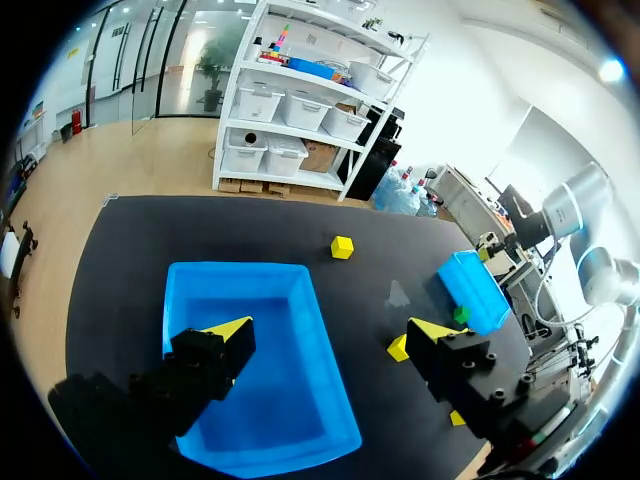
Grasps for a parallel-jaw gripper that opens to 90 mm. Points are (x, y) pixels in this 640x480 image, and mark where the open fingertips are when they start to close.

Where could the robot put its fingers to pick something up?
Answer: [[326, 244], [352, 260]]

